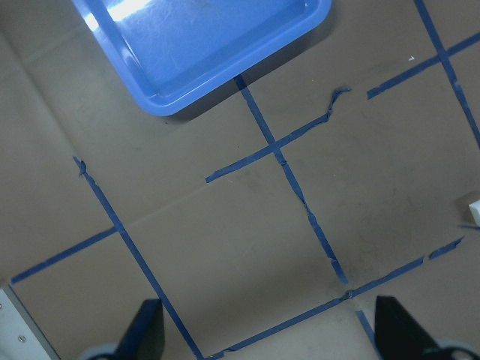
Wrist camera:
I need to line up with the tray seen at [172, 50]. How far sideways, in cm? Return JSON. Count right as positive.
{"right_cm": -10.0}
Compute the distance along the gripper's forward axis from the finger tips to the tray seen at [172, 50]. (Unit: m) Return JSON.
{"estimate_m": 0.303}
